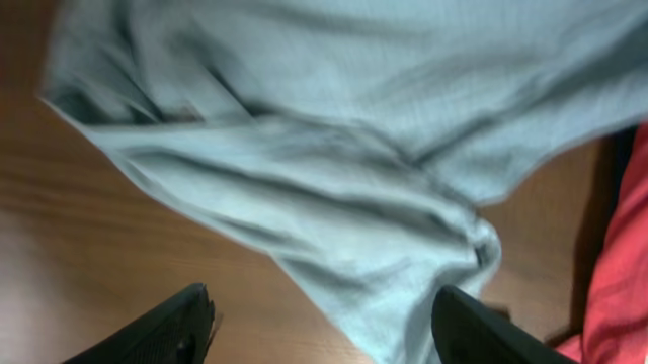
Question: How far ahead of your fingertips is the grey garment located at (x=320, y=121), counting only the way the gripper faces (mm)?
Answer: 152 millimeters.

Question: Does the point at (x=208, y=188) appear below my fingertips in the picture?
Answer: No.

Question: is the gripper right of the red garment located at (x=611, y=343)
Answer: No.

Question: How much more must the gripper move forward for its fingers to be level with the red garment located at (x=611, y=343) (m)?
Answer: 0.090 meters.

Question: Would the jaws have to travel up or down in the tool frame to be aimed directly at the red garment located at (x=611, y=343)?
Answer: Down.

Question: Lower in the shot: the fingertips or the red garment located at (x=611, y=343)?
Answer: The red garment located at (x=611, y=343).

